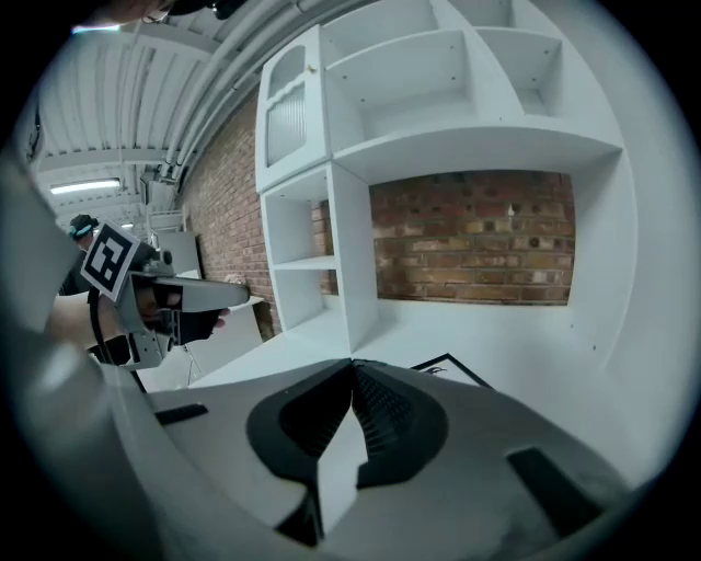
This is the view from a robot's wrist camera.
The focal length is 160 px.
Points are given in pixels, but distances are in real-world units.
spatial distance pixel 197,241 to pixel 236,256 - 1306 mm.
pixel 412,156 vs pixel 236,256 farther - Pixel 236,256.
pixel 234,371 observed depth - 366 mm.
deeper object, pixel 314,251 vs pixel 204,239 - Pixel 204,239.
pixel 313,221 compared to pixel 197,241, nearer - Pixel 313,221.
